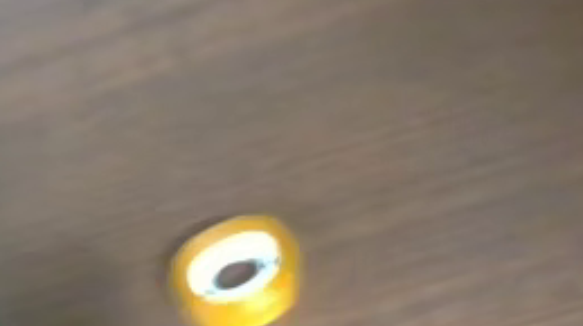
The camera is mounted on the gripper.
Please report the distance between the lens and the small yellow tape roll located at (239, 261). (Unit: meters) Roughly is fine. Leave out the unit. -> 0.36
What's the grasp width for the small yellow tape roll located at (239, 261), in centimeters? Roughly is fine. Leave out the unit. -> 6
